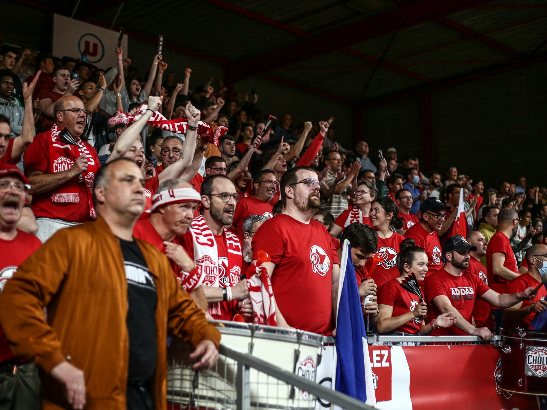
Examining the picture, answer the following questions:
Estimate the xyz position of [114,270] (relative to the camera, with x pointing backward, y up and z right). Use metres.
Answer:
(-2.69, -0.30, -0.73)

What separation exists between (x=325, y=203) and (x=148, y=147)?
3.11 metres

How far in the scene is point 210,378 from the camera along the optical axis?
9.78ft

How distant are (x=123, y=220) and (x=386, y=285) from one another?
3.55 m

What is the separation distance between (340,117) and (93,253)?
63.3 ft

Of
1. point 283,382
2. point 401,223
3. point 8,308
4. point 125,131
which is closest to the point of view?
point 8,308

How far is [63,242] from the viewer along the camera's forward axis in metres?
2.64

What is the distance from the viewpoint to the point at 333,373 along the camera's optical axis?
4.40 m

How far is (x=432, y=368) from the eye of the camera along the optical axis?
524 cm

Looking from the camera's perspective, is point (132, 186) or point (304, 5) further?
point (304, 5)

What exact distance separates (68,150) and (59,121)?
0.94 feet

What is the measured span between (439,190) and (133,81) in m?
8.18

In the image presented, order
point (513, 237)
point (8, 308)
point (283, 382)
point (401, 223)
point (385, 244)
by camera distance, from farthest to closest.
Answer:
point (513, 237)
point (401, 223)
point (385, 244)
point (283, 382)
point (8, 308)

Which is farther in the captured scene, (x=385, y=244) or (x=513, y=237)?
(x=513, y=237)

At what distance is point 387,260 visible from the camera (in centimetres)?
672

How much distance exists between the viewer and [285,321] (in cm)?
408

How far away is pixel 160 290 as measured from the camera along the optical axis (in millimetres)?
2911

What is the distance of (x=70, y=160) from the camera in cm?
479

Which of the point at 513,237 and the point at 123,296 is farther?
the point at 513,237

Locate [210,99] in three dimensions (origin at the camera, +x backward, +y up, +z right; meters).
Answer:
(-10.50, 1.90, -1.13)

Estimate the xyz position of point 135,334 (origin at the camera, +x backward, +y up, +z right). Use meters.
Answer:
(-2.73, -0.60, -0.65)

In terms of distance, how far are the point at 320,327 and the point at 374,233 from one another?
1.50 m

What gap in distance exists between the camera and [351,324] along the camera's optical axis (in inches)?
178
